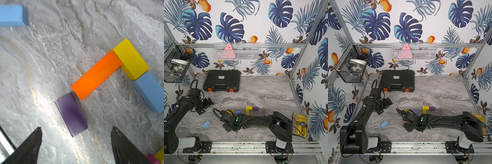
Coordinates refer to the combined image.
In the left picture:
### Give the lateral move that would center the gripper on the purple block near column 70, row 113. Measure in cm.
1.1cm left

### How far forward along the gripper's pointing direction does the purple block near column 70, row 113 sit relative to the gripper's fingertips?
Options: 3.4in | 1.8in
1.8in

